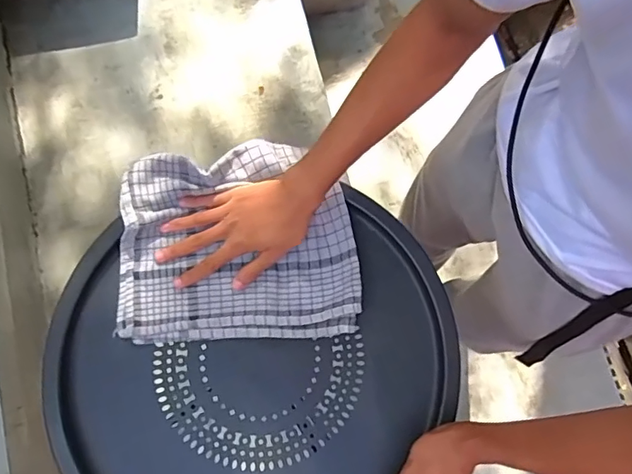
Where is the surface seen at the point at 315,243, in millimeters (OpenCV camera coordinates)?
(-1, 8, 585)

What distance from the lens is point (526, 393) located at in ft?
4.519

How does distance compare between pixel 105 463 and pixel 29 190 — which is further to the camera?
pixel 29 190

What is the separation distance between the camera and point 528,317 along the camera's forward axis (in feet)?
2.163

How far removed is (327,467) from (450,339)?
0.201 metres

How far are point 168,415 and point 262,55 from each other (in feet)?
3.001

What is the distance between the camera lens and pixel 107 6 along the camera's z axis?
123.2cm

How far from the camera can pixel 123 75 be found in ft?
3.755

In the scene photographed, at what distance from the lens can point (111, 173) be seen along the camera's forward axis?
110.9 centimetres

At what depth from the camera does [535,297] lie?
622mm

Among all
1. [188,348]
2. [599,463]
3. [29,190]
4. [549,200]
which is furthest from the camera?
[29,190]

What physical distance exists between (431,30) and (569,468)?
1.270ft

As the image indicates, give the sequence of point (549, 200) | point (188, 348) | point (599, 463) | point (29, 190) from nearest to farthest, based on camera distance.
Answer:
point (599, 463) < point (549, 200) < point (188, 348) < point (29, 190)

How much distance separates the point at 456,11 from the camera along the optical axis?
0.435 metres

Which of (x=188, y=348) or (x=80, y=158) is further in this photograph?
(x=80, y=158)

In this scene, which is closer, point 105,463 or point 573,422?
point 573,422

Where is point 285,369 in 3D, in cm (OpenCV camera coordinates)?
(-3.5, 15.1, 56.3)

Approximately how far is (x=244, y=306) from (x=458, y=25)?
0.366 m

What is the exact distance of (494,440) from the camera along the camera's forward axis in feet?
1.551

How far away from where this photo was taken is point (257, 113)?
45.63 inches

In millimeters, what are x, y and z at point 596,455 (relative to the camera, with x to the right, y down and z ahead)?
(214, 166, 374)

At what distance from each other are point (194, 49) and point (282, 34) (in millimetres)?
217

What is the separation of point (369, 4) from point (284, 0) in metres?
0.511
